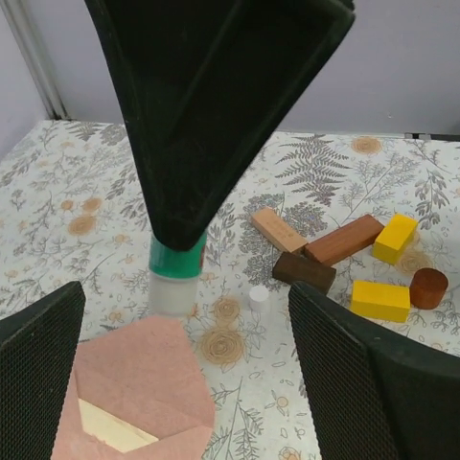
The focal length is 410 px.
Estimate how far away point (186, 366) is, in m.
0.381
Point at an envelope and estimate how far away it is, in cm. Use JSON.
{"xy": [136, 378], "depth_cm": 38.9}
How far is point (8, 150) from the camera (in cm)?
73.6
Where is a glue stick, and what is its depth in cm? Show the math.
Location: (175, 265)
Edge pixels: (151, 274), (199, 275)
Apparent size = √((199 − 151)² + (275 − 274)²) = 48 px
Actual size ≈ 1.6 cm
Depth = focal length × actual size / apparent size = 410 × 1.6 / 48 = 13.7 cm
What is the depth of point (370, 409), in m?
0.083
